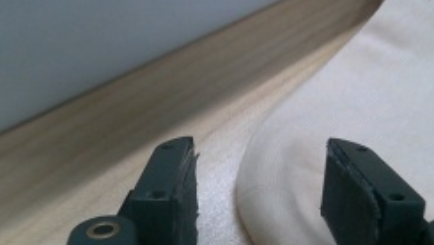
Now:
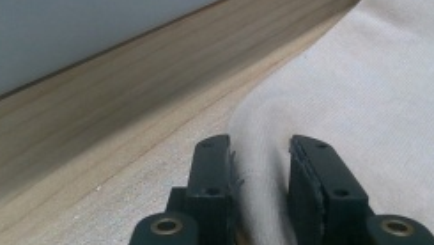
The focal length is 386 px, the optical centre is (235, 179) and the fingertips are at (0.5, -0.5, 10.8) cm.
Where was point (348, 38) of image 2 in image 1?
[354, 59]
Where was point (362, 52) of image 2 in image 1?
[367, 72]
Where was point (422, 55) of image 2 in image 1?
[420, 75]
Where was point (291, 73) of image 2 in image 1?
[303, 89]
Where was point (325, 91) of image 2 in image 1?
[336, 109]
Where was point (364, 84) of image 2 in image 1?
[370, 103]
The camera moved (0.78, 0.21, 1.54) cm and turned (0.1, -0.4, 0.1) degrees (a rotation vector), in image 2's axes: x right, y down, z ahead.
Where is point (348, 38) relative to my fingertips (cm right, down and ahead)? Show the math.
Match in image 1: (354, 59)
Lens distortion: small
Corrected for the turn = (354, 59) rotated by (-0.1, 0.4, -0.1) degrees = (357, 59)
Shift in y = 59 − 38 = 21 px
Pixels from centre = 59 − 179 = -120 px
Depth = (focal length × move down − pixels from centre × move ahead) ÷ shift = (386 × 0.21 − (-120) × 1.54) ÷ 21 = (81.06 − (-184.8)) ÷ 21 = 265.86 ÷ 21 = 12.7 cm
Right of the camera = (x − centre x) × depth ÷ focal length = (348 − 235) × 12.7 ÷ 386 = 3.7 cm
Down from the camera = (y − centre y) × depth ÷ focal length = (38 − 179) × 12.7 ÷ 386 = -4.6 cm
Offset = (right, down, depth) − fingertips = (3.7, -4.6, 12.7) − (0.5, -0.5, 10.8) = (3.2, -4.1, 1.9) cm
Between the fingers? no
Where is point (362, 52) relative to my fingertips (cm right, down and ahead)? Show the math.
Match in image 1: (367, 72)
Lens distortion: small
Corrected for the turn = (367, 72) rotated by (-0.1, 0.4, -0.1) degrees = (370, 72)
Shift in y = 72 − 52 = 20 px
Pixels from centre = 72 − 179 = -107 px
Depth = (focal length × move down − pixels from centre × move ahead) ÷ shift = (386 × 0.21 − (-107) × 1.54) ÷ 20 = (81.06 − (-164.78)) ÷ 20 = 245.84 ÷ 20 = 12.3 cm
Right of the camera = (x − centre x) × depth ÷ focal length = (362 − 235) × 12.3 ÷ 386 = 4.0 cm
Down from the camera = (y − centre y) × depth ÷ focal length = (52 − 179) × 12.3 ÷ 386 = -4.0 cm
Offset = (right, down, depth) − fingertips = (4.0, -4.0, 12.3) − (0.5, -0.5, 10.8) = (3.5, -3.5, 1.5) cm
Between the fingers? no
